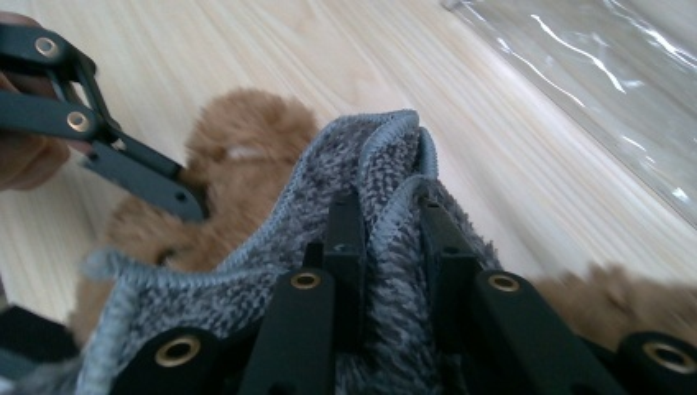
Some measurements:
| the spot at (421, 346) depth (from camera) | 7.4 centimeters |
| the spot at (600, 168) depth (from camera) | 21.3 centimeters |
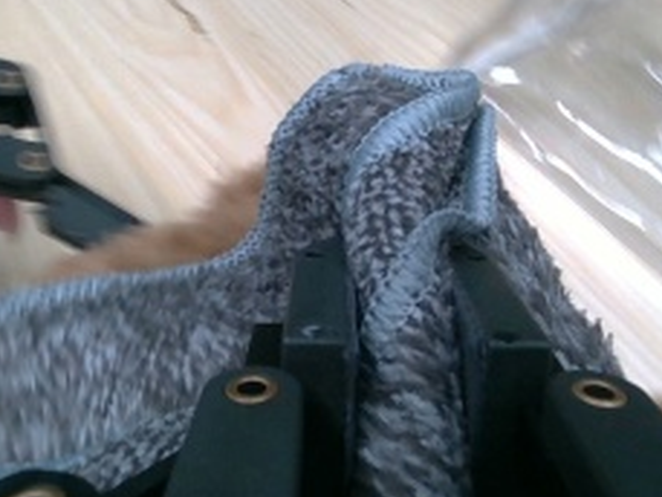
| the spot at (33, 252) depth (from camera) | 26.7 centimeters |
| the spot at (99, 79) depth (from camera) | 32.6 centimeters |
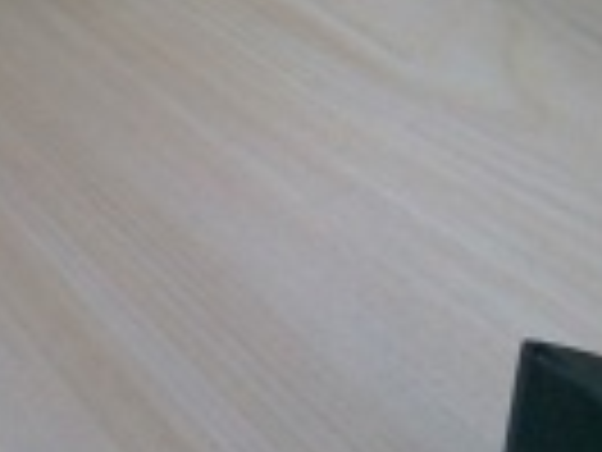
| the spot at (57, 257) depth (from camera) | 20.1 centimeters |
| the spot at (189, 203) depth (from camera) | 20.8 centimeters |
